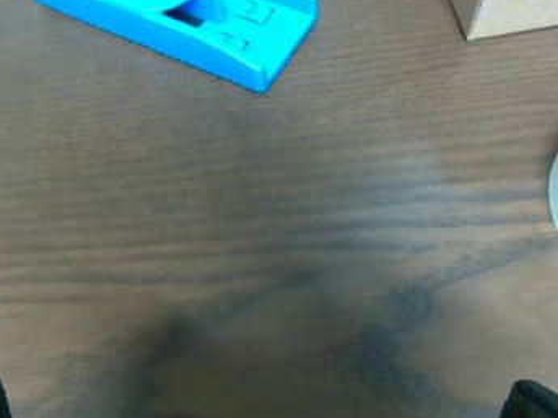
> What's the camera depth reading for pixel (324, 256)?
The camera sees pixel (324, 256) at a depth of 199 mm.
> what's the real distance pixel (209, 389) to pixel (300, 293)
The segment joining pixel (209, 389) and pixel (300, 293) has a length of 47 mm.
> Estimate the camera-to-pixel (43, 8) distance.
The distance between the lens and pixel (43, 8) is 270 mm.
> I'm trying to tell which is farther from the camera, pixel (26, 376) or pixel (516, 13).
When pixel (26, 376) and pixel (516, 13) are compared by camera distance, the farther is pixel (516, 13).
